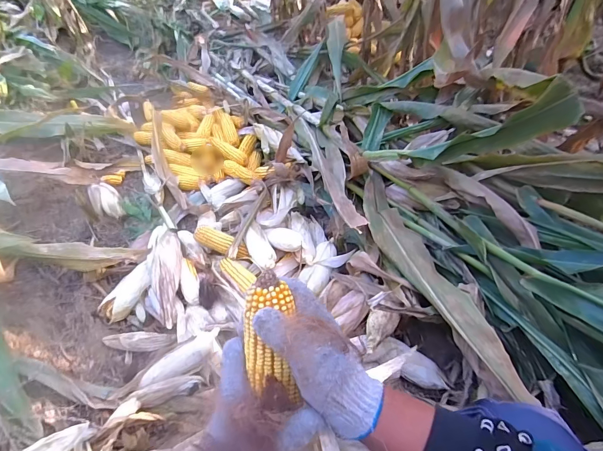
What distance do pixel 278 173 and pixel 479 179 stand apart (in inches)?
23.64

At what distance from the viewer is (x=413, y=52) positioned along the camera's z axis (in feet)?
4.139

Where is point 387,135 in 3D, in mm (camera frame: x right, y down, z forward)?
(269, -283, 1088)

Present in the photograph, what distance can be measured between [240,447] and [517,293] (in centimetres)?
71.1

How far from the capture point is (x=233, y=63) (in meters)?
1.812

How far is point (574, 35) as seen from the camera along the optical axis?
1.201 m

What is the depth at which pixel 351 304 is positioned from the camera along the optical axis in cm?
87.9

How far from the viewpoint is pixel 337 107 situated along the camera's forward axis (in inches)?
49.21

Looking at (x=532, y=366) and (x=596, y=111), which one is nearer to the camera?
(x=532, y=366)

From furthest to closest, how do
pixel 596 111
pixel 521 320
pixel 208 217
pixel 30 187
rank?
pixel 30 187
pixel 208 217
pixel 596 111
pixel 521 320

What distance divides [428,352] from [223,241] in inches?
25.35

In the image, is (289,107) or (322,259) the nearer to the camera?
(322,259)

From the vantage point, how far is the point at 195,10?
8.039 ft

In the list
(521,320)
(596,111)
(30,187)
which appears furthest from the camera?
(30,187)

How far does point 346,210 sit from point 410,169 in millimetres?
215

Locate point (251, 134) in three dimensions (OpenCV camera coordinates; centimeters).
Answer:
(-20.7, -37.6, 144.1)

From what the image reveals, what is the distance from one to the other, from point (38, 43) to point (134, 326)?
1777 millimetres

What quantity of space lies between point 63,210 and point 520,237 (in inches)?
57.59

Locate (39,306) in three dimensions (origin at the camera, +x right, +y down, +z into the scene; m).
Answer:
(-0.734, 0.228, 0.970)

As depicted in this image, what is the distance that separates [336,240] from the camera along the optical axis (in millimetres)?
998

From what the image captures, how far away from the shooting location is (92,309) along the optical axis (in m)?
0.982

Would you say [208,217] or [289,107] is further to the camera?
[289,107]

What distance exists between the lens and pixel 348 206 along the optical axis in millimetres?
934
